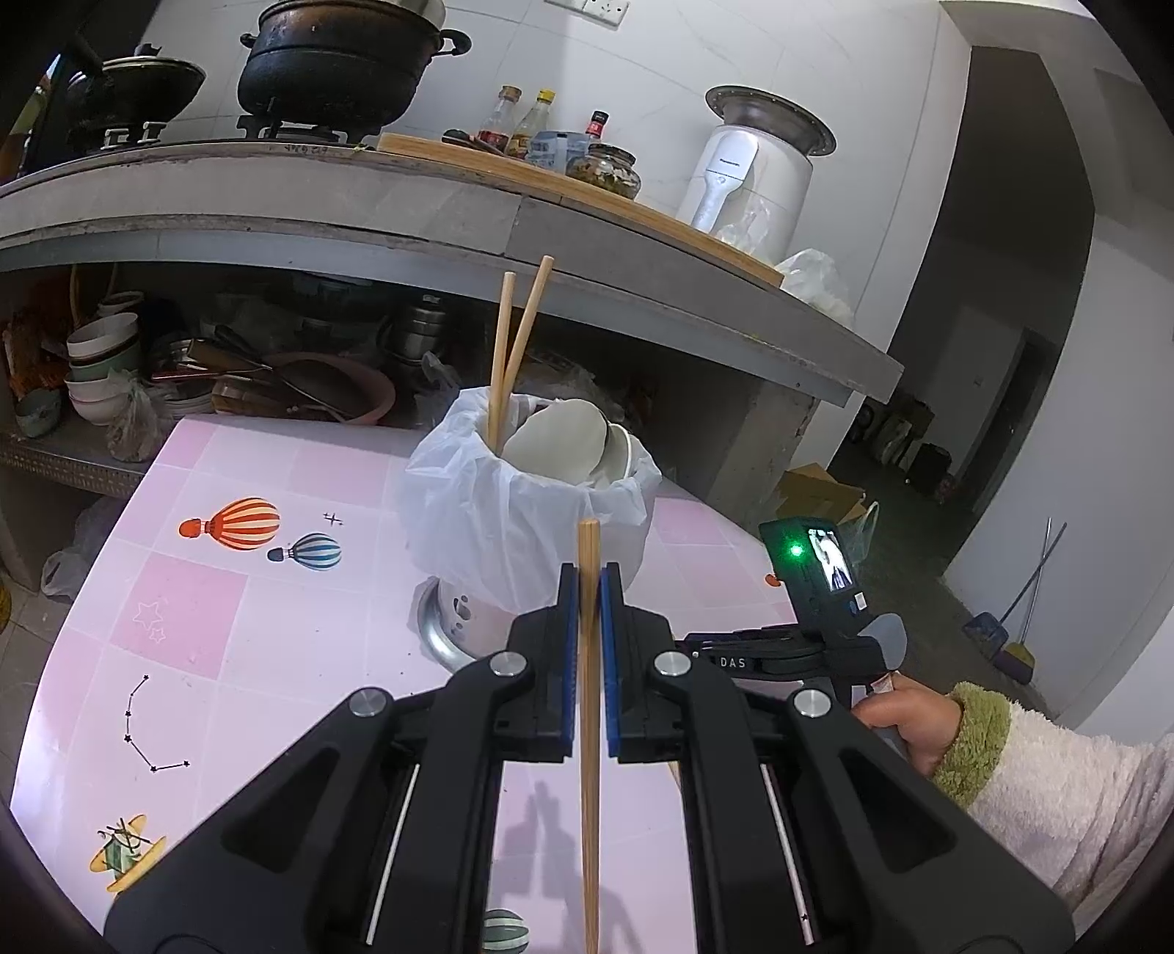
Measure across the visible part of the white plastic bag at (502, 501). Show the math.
Physical span ≈ 13.0 cm
Endpoints: (405, 469), (643, 549)
Span in pixels = sqrt((643 - 405)^2 + (549 - 469)^2) = 251 px
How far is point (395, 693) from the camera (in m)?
0.241
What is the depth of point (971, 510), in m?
3.453
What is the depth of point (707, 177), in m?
0.644
